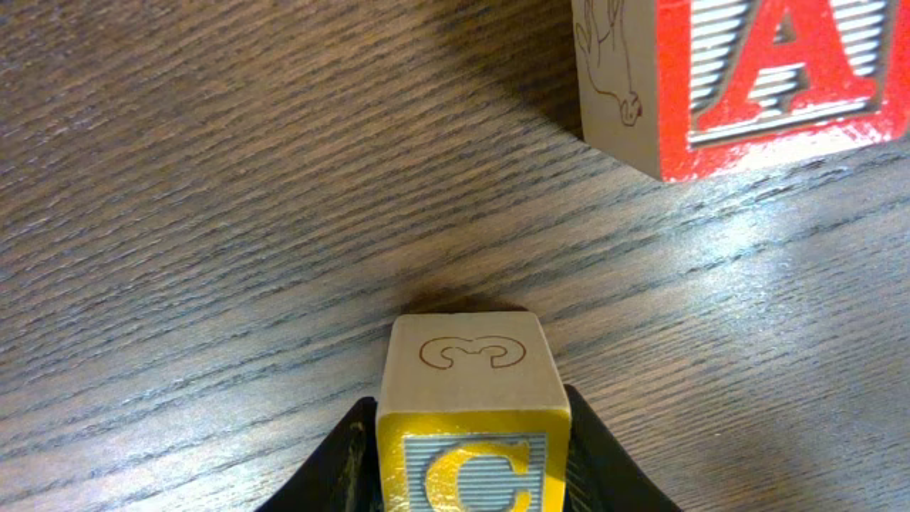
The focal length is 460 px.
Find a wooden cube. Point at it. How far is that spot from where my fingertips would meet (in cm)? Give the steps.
Where the fingertips would meet: at (451, 420), depth ≈ 9.5 cm
Wooden cube: at (472, 417), depth ≈ 7.1 cm
Forward = object depth − fingertip depth = 7.1 − 9.5 = -2.4 cm
Right of the fingertips ≈ 0.4 cm
Down from the fingertips ≈ -0.9 cm
Total distance = √(forward² + right² + down²) = √((-2.4)² + 0.4² + (-0.9)²) = 2.6 cm
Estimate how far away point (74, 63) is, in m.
0.08
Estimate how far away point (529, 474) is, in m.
0.07
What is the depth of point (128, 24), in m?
0.08
